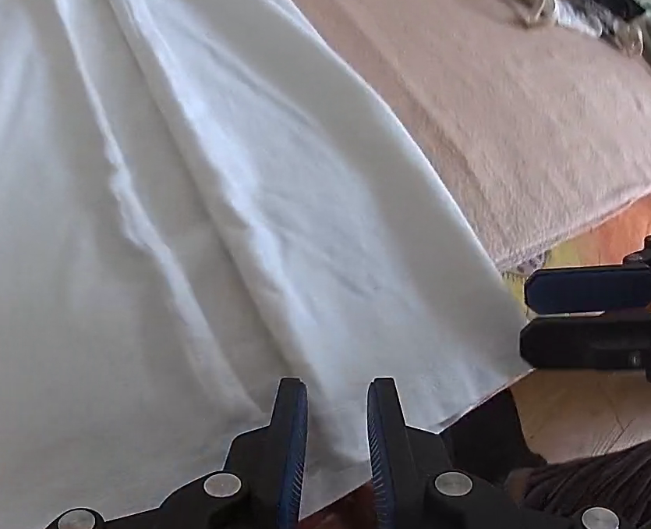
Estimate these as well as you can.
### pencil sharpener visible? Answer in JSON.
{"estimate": false}

